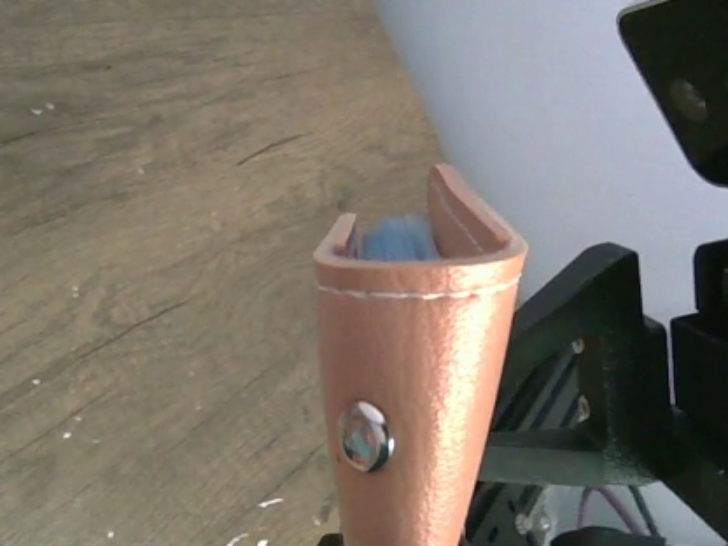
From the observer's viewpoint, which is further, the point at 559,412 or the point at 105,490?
the point at 559,412

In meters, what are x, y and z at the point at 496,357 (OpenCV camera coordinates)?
(0.013, 0.008, 0.066)

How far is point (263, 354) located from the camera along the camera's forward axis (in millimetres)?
404

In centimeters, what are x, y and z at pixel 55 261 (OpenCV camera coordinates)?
(-14.5, -0.5, 32.9)

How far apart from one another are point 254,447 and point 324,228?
0.530 feet

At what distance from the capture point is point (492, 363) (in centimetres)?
6.5

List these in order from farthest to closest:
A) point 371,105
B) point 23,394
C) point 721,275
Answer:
point 371,105
point 23,394
point 721,275

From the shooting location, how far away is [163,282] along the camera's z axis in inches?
14.52

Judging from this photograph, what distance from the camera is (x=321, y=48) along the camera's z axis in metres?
0.528

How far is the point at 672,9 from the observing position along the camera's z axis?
4.77 inches

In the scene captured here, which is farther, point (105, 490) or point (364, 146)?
point (364, 146)

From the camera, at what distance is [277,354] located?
1.347ft

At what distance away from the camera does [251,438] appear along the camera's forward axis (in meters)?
0.380

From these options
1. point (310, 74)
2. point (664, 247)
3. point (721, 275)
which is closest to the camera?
point (721, 275)

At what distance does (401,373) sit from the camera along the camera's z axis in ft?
0.207

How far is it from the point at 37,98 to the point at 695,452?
33.0 cm

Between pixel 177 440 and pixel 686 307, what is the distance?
0.478 meters

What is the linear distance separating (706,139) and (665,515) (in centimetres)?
69.9

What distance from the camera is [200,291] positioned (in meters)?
0.384

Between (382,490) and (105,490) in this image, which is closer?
(382,490)

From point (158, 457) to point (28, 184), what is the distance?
0.144 m

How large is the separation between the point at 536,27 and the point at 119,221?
400 mm

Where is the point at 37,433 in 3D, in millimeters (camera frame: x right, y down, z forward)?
(-143, 70, 299)
